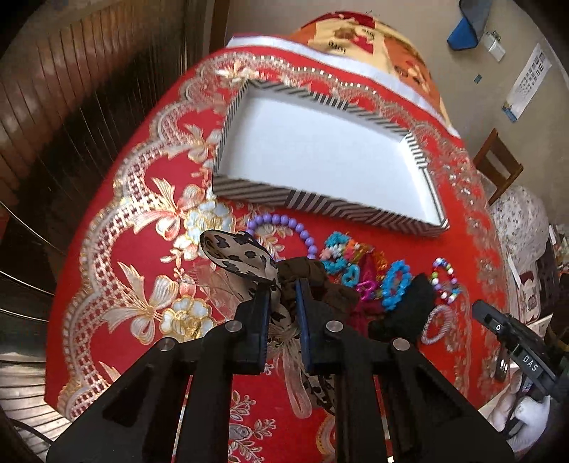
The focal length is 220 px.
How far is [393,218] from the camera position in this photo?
24.2cm

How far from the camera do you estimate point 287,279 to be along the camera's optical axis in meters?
0.14

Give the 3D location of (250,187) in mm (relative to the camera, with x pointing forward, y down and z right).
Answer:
(207, -44, -30)

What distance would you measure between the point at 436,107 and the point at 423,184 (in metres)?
0.39

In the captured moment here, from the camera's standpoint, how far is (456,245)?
1.004ft

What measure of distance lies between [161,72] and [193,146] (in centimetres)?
40.0

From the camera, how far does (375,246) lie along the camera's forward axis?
0.25 metres

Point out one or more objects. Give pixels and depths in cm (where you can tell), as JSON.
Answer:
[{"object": "multicolour bead bracelet", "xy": [444, 281]}, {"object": "purple bead bracelet", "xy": [284, 223]}, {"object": "striped tray", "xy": [248, 194], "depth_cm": 21.7}, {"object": "leopard-print scrunchie", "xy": [245, 261]}]

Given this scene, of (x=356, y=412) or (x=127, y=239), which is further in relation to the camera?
(x=127, y=239)

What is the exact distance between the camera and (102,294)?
0.508ft

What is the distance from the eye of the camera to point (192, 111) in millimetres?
281

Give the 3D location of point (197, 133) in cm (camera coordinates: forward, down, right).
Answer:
(26.4, -13.8, -11.5)

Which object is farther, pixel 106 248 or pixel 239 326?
pixel 106 248

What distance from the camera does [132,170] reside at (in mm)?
216

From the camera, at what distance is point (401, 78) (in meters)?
0.42

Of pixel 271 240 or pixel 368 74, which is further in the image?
pixel 368 74

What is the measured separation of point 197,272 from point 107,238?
0.362 ft

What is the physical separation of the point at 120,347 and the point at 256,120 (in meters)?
0.33
